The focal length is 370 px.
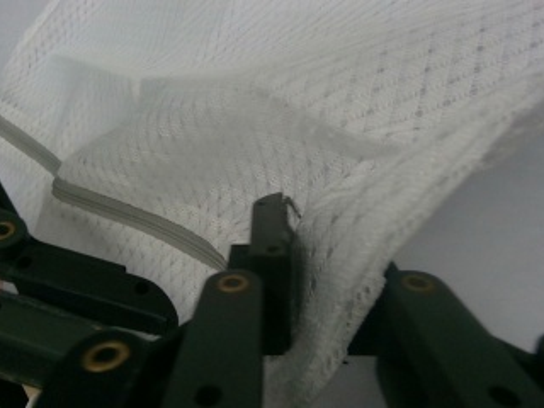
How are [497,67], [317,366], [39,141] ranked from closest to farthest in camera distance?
[317,366] < [497,67] < [39,141]

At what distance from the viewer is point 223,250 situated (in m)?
0.135

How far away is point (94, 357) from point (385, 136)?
0.299 ft

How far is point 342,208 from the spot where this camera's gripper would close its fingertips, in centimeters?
2.6

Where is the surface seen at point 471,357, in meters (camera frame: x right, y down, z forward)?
(0.028, 0.021, 0.051)

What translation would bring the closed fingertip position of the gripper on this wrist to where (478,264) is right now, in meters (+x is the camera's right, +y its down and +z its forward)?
(0.057, 0.013, 0.004)

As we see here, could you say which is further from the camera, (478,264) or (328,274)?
(478,264)

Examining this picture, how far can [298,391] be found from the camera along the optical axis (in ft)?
0.265

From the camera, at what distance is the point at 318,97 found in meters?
0.131

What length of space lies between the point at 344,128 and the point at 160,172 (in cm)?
9.0

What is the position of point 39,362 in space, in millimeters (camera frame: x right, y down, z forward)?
(-50, 34, 79)

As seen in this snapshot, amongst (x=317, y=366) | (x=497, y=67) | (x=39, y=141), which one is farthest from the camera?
(x=39, y=141)

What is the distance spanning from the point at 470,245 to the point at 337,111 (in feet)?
0.202

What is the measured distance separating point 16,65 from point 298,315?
30.7 centimetres

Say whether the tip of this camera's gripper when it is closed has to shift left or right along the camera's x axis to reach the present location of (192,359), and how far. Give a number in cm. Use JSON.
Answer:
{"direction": "left", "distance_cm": 2.0}

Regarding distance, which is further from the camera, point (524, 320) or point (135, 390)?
point (524, 320)

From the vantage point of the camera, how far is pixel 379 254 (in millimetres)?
76

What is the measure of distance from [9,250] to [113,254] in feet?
0.285

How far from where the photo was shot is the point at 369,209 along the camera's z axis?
0.084 meters

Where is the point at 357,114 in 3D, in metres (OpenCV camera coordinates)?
(0.027, -0.029, 0.118)

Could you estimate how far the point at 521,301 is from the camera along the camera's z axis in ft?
0.360

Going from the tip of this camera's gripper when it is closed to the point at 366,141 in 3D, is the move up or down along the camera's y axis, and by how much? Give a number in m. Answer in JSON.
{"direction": "up", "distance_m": 0.025}

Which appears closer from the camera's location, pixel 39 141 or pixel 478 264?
pixel 478 264

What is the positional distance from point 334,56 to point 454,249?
0.083 m

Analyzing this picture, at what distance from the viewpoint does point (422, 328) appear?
5.7cm

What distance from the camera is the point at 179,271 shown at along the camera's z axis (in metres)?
0.148

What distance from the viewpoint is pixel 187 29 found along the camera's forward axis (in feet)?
0.685
